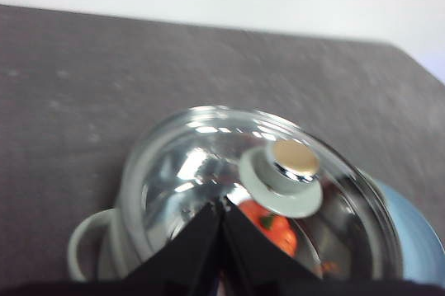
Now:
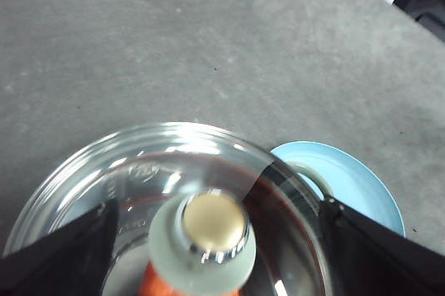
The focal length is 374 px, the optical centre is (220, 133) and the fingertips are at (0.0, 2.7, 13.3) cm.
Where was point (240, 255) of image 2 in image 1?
[309, 191]
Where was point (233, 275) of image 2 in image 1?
[302, 204]
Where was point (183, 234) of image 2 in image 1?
[272, 159]
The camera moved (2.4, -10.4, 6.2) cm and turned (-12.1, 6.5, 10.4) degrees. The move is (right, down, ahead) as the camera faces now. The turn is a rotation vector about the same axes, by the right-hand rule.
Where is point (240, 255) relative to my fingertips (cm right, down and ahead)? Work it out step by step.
In image 1: (309, 191)
Lens distortion: small
Corrected for the turn = (309, 191) rotated by (12.1, -6.5, -10.4) degrees = (266, 99)
Disparity in y = 99 - 255 = -156 px
Pixels from centre = 99 - 133 = -34 px
Depth = (focal length · move down - pixels from centre · move ahead) / disparity = (374 · (-10.4) - (-34) · 6.2) / (-156) = (-3889.6 - (-210.8)) / (-156) = -3678.8 / (-156) = 23.6 cm
Right of the camera = (x - centre x) · depth / focal length = (240 - 220) · 23.6 / 374 = 1.3 cm
Down from the camera = (y - centre y) · depth / focal length = (255 - 133) · 23.6 / 374 = 7.7 cm
Offset = (right, down, depth) - fingertips = (1.3, 7.7, 23.6) - (0.0, 2.7, 13.3) = (1.3, 5.0, 10.3) cm
Between the fingers? no
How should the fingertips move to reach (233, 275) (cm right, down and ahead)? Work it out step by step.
In image 1: (302, 204)
Lens distortion: small
Corrected for the turn = (302, 204) rotated by (12.1, -6.5, -10.4) degrees = (262, 112)
Disparity in y = 112 - 275 = -163 px
Pixels from centre = 112 - 133 = -21 px
Depth = (focal length · move down - pixels from centre · move ahead) / disparity = (374 · (-10.4) - (-21) · 6.2) / (-163) = (-3889.6 - (-130.2)) / (-163) = -3759.4 / (-163) = 23.1 cm
Right of the camera = (x - centre x) · depth / focal length = (233 - 220) · 23.1 / 374 = 0.8 cm
Down from the camera = (y - centre y) · depth / focal length = (275 - 133) · 23.1 / 374 = 8.8 cm
Offset = (right, down, depth) - fingertips = (0.8, 8.8, 23.1) - (0.0, 2.7, 13.3) = (0.8, 6.1, 9.8) cm
Between the fingers? no
